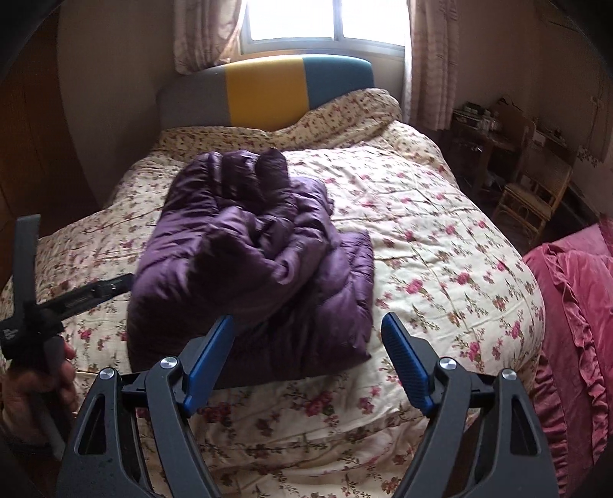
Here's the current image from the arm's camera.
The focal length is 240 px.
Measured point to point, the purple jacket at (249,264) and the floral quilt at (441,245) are 35.6 cm apart.
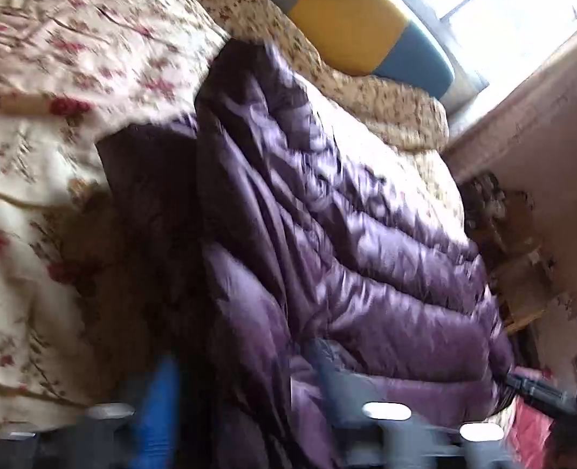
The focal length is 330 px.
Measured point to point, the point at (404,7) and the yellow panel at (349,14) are 24.3 cm apart.
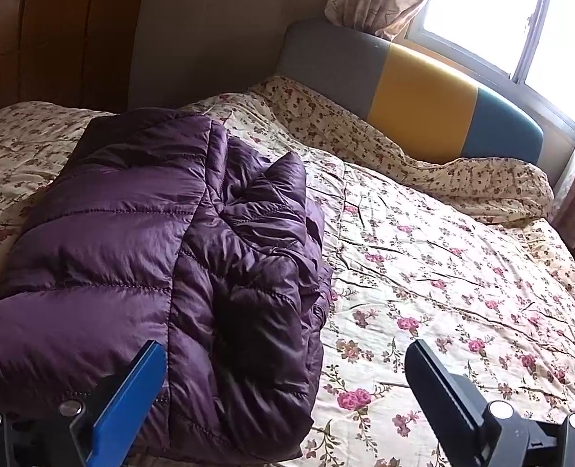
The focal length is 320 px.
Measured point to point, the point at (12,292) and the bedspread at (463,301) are 47.8 cm apart.
